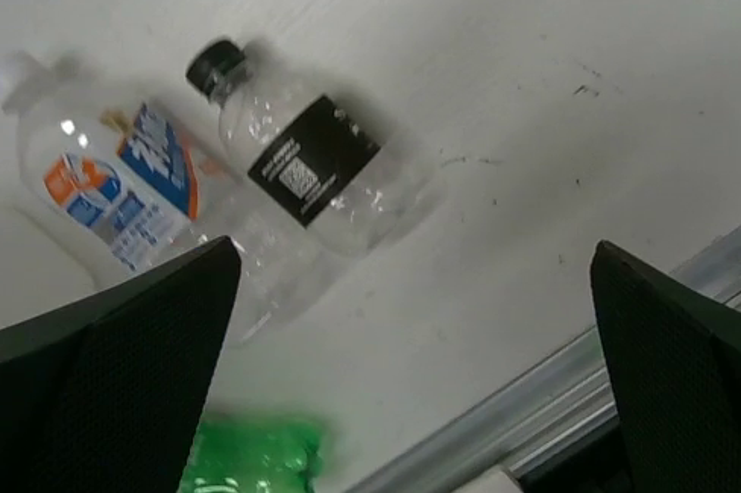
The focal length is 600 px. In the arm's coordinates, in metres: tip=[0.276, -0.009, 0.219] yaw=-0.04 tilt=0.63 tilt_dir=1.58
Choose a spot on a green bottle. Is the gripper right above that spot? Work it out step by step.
Green bottle: at (252, 466)
Spot straight below the gripper: (440, 122)
Offset right in the picture ≈ -0.115 m
Offset up in the picture ≈ -0.213 m
Picture right, in the arm's axes = (cos(yaw), sin(yaw)) = (cos(-0.04), sin(-0.04)) = (0.999, -0.040)
Picture up, in the arm's axes = (-sin(yaw), cos(yaw)) = (0.040, 0.999)
Move = offset right × picture right + offset up × picture up = -0.115 × (0.999, -0.040) + (-0.213) × (0.040, 0.999) = (-0.123, -0.208) m
Goal = tip + move = (0.276, -0.009) + (-0.123, -0.208) = (0.153, -0.217) m
Distance to move = √((-0.123)² + (-0.208)²) = 0.242 m
Lined up (within 0.02 m)? 0.242 ≥ 0.02, so no
